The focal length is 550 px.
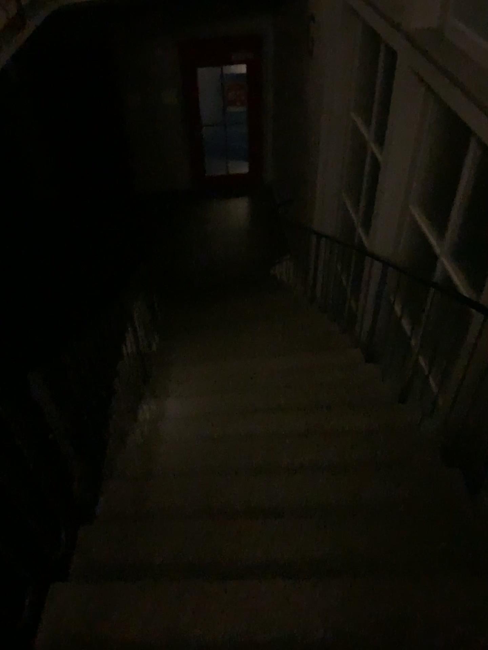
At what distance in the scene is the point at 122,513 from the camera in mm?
2268

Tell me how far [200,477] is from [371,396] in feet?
4.33

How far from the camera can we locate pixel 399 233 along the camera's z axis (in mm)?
3982

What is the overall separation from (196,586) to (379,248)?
3025 mm

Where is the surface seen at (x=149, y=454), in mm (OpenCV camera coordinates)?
(-473, 694, 2775)

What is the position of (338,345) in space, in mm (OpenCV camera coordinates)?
(771, 221, 4422)

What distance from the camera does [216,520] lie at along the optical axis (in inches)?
86.8

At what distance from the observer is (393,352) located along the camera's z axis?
11.2 feet

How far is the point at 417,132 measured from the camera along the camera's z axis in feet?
11.9

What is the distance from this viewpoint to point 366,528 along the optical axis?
2.14 m

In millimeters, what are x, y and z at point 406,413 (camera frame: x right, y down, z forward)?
(917, 537, 3057)

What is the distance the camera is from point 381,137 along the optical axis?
4.38 metres

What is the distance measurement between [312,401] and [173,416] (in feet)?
2.84

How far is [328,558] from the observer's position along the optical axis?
1.98m

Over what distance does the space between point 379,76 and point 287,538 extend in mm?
3592

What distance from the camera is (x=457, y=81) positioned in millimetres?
2691

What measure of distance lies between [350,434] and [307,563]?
3.43 feet

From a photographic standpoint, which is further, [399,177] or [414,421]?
[399,177]

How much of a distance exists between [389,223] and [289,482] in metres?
2.31
